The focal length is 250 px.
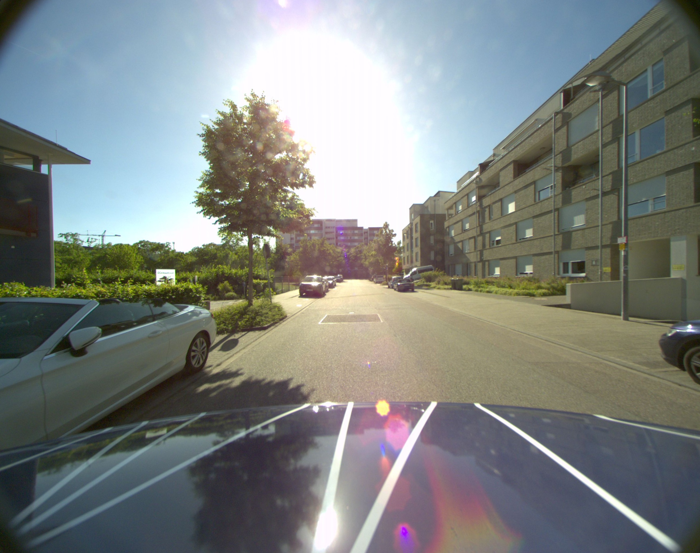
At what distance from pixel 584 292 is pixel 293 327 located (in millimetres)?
12903

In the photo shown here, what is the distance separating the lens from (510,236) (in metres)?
23.0

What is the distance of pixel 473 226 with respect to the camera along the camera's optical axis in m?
30.1

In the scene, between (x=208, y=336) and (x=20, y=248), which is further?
(x=20, y=248)

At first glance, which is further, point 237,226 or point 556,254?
point 556,254

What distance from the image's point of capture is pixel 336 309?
1257 centimetres

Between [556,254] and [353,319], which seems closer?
[353,319]

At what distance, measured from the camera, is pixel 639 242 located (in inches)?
499

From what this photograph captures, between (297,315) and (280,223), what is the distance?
5.03 m

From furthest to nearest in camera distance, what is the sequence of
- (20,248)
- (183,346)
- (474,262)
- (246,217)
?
1. (474,262)
2. (20,248)
3. (246,217)
4. (183,346)

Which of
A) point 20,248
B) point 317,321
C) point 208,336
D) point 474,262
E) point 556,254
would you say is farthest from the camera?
point 474,262

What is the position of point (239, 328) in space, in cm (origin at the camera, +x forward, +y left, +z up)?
(710, 322, -143)

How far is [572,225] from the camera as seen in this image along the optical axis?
1673cm

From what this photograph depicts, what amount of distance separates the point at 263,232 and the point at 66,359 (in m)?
6.14

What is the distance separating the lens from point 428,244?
46.1 meters

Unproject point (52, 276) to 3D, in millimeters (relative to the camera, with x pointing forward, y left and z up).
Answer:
(10460, 12718, 110)

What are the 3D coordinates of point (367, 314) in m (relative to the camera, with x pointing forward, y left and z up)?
(10.89, -0.73, -1.58)

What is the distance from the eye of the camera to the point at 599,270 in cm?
1483

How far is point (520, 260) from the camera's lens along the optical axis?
22.0m

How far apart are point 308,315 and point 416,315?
4.71 metres

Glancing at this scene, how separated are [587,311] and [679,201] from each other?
6463 millimetres

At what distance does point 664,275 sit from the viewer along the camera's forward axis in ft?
46.4

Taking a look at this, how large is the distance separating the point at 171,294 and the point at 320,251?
39.7 m
